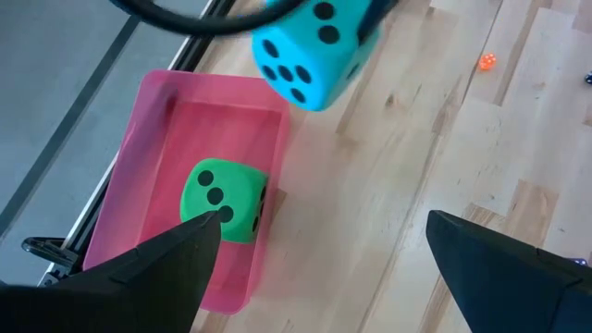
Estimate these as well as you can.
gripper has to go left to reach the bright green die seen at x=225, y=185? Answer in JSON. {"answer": true}
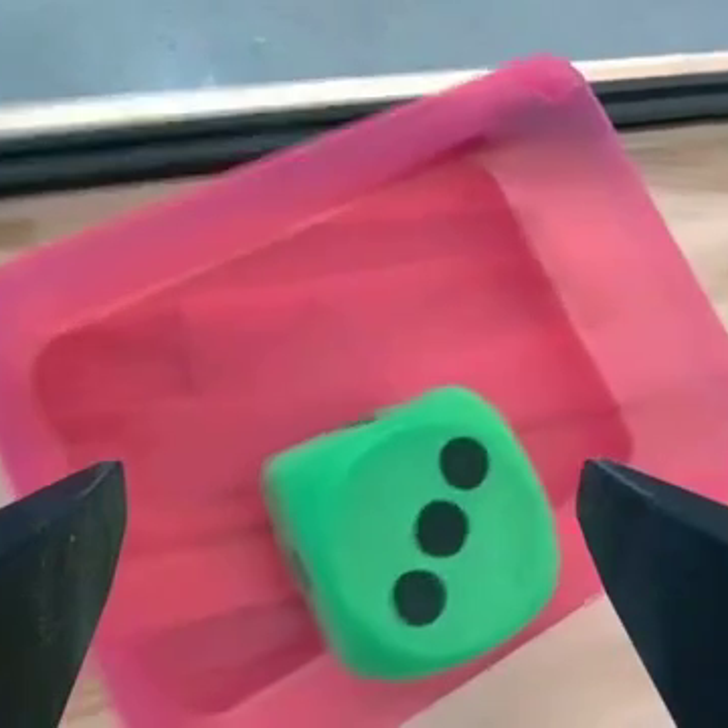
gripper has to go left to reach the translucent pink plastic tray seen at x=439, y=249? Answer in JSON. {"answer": false}
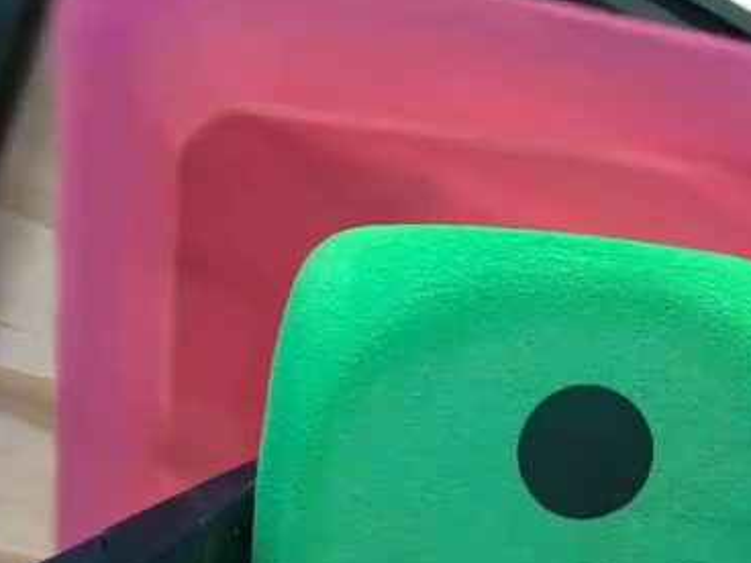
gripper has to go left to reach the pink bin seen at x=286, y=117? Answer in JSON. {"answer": true}
